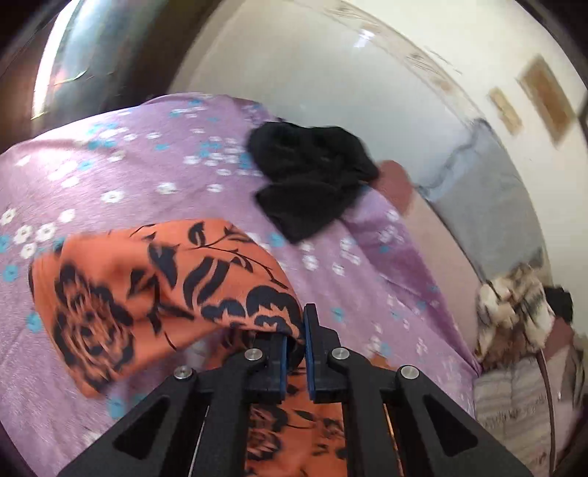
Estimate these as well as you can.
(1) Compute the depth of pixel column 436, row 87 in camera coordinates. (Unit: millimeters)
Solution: 469
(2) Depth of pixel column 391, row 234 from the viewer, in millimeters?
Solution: 485
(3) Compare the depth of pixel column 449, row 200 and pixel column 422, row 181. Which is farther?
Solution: pixel column 422, row 181
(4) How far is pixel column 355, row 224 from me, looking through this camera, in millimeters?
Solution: 501
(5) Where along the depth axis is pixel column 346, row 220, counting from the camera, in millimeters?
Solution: 502
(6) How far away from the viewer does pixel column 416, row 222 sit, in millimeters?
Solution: 495
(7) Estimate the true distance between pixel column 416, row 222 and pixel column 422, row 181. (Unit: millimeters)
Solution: 269
